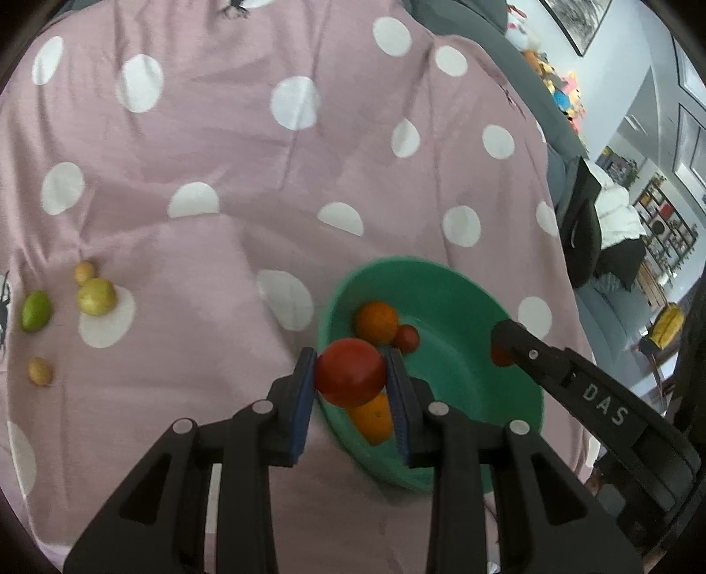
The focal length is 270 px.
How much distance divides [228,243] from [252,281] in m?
0.057

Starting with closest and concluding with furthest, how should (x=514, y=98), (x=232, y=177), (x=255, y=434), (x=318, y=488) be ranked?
(x=255, y=434)
(x=318, y=488)
(x=232, y=177)
(x=514, y=98)

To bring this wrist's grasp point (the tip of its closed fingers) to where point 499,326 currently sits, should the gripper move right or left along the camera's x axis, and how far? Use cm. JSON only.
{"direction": "right", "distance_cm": 8.5}

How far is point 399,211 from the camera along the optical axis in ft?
1.335

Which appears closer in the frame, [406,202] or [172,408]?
[172,408]

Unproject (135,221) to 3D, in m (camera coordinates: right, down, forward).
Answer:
(-0.244, -0.075, 0.224)

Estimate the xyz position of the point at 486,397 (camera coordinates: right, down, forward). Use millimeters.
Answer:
(136, 111, 238)

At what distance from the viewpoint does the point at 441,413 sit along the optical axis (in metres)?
0.074

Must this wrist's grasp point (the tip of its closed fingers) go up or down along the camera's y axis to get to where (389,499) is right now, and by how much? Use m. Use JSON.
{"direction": "down", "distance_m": 0.106}

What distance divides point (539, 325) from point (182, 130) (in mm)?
563

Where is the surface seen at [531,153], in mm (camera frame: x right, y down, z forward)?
(362, -275, 415)

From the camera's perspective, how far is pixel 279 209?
0.339 m

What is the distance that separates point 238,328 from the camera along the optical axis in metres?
0.210

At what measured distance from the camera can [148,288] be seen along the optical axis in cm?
21.1

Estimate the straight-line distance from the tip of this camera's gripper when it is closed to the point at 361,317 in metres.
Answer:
0.111

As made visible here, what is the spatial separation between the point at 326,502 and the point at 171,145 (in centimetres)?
36.9

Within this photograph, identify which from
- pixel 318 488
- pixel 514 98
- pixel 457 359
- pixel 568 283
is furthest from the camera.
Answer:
pixel 514 98

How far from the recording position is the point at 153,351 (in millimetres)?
179

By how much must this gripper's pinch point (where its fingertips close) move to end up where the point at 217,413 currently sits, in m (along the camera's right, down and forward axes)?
(-0.102, 0.059, 0.040)

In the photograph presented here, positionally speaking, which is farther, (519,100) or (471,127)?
(519,100)

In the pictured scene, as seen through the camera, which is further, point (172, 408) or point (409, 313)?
point (409, 313)

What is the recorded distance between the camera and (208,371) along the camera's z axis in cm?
18.8

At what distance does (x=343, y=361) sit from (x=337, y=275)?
0.195 metres

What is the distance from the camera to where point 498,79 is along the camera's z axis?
43.1 centimetres

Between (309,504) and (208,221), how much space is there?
27.3cm

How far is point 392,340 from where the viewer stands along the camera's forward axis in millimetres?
253

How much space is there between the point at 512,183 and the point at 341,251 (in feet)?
1.092
